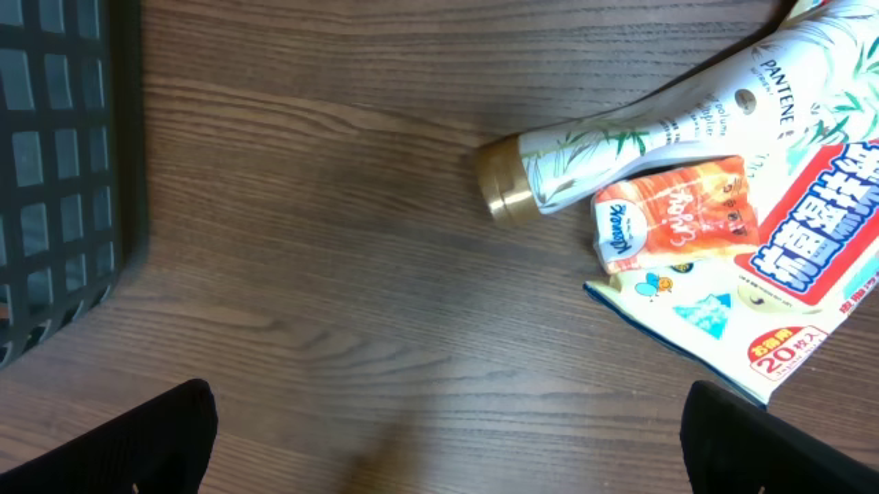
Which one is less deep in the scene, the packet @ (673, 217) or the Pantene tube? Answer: the Pantene tube
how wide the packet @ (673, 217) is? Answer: 4.7 cm
